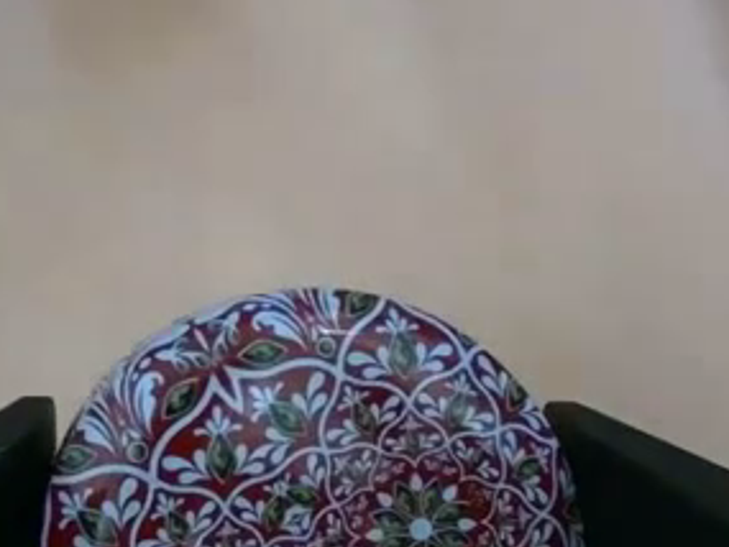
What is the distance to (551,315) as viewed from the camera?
0.177 metres

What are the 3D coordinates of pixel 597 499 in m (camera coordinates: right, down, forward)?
(0.025, 0.025, 0.097)

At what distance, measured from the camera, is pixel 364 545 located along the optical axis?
0.295ft

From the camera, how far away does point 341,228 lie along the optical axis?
7.24 inches

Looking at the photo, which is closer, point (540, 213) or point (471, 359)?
point (471, 359)

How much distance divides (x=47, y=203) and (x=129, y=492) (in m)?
0.125

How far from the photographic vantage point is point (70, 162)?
0.633 ft

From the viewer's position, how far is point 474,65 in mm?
186

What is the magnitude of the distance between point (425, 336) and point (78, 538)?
0.045m

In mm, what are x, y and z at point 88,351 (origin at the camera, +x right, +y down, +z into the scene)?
(-65, 18, 186)

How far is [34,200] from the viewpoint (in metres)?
0.192

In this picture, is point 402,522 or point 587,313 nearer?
point 402,522

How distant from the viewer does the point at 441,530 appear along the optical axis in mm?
92

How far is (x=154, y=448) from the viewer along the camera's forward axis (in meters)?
0.088

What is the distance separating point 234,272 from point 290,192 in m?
0.022

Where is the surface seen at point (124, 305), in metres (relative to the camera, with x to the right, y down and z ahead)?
(-0.056, 0.007, 0.187)

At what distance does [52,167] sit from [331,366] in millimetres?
129

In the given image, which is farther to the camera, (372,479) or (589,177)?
(589,177)

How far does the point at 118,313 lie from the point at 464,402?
0.114 meters

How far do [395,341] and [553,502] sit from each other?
2.5cm

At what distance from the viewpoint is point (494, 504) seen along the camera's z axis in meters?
0.094
